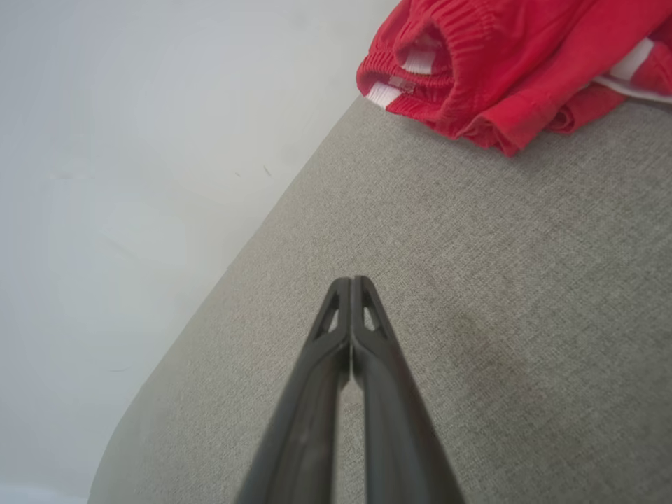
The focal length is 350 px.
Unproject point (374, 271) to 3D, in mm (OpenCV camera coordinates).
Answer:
(21, 11, 188)

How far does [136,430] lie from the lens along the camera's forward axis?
32.4 cm

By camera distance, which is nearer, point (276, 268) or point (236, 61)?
point (276, 268)

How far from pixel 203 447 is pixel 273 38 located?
452 millimetres

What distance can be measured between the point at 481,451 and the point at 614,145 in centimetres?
12.1

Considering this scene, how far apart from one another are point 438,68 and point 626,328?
13.3cm

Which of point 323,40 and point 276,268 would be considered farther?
point 323,40

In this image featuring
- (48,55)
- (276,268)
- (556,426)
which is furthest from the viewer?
(48,55)

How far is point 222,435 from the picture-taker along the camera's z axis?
0.216 metres

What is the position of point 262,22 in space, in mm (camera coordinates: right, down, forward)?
(-90, -285, 428)

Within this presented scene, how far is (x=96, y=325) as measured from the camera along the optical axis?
66.9cm

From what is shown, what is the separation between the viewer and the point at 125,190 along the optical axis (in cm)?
53.0

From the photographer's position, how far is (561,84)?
0.353 ft

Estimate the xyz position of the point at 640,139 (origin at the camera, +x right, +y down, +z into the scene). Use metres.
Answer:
(0.110, -0.041, 0.113)

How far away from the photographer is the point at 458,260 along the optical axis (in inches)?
5.92

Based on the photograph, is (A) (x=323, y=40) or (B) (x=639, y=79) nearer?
(B) (x=639, y=79)

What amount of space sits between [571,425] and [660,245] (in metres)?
0.062

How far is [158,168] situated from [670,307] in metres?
0.572

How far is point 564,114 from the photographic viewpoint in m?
0.128

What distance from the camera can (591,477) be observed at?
3.41 inches

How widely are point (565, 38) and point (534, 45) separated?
0.012 m

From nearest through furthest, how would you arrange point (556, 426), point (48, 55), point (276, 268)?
point (556, 426), point (276, 268), point (48, 55)

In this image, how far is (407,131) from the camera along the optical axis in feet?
0.744
